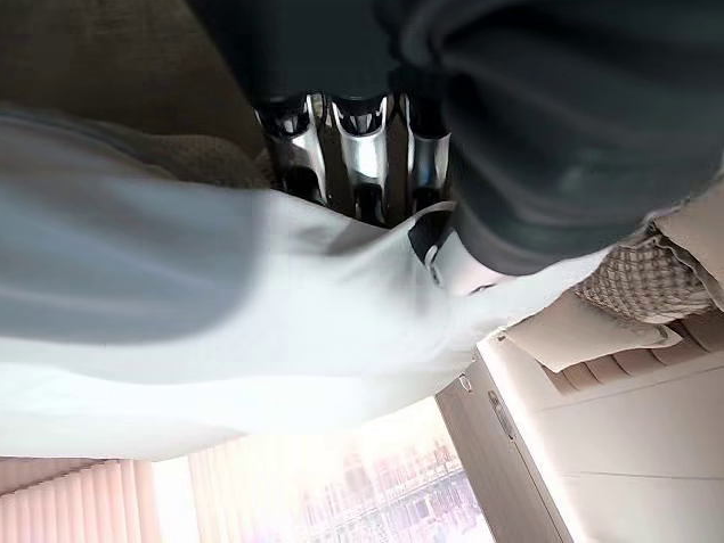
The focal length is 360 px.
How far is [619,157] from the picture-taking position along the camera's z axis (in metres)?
0.066

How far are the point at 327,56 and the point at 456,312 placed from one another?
0.333 ft

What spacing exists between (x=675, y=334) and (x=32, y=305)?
1327 millimetres

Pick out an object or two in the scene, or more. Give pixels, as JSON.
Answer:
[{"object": "white fabric", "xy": [225, 318]}]

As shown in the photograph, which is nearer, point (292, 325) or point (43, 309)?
point (43, 309)

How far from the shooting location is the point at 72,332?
9.3 cm

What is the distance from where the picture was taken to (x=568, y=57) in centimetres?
5.5

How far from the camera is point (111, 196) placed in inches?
3.56

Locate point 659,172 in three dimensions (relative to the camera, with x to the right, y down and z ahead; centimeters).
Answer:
(5.9, -1.9, 7.0)

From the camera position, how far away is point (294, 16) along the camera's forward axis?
7.4cm

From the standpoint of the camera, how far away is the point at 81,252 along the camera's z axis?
0.088 meters

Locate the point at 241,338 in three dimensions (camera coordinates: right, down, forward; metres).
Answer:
(-0.038, 0.022, 0.114)

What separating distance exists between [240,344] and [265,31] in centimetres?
8.4

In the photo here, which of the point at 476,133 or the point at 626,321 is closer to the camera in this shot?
the point at 476,133

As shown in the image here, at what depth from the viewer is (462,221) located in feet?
0.329

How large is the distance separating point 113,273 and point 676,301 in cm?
117.3

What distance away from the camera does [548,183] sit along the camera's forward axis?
0.231 ft
